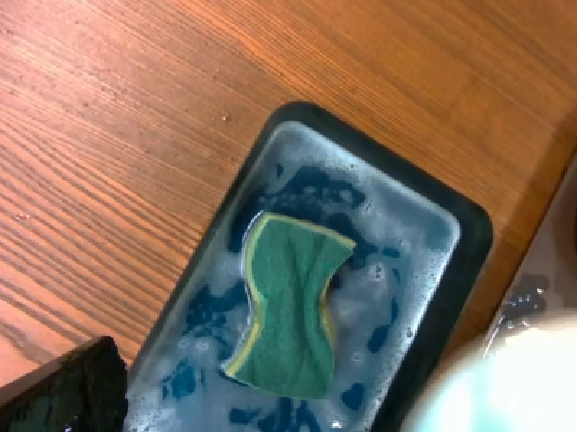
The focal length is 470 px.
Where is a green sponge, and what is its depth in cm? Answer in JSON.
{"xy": [287, 303], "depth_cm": 30.0}
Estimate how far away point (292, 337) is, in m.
0.299
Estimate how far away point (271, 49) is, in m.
0.338
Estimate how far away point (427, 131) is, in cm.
37.4
